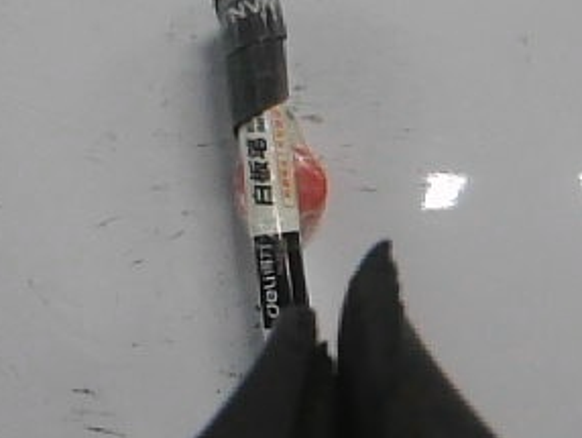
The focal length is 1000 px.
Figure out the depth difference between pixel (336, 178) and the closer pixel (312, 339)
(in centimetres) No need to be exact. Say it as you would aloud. Twenty-one centimetres
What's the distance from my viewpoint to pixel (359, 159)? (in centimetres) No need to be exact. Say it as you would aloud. Thirty-three centimetres
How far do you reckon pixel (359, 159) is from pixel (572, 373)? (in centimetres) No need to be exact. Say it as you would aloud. Ten centimetres
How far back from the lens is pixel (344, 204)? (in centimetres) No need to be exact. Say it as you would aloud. Thirty-three centimetres
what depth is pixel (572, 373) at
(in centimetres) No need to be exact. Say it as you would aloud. Thirty-two centimetres
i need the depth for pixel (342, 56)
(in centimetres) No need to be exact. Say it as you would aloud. Thirty-three centimetres
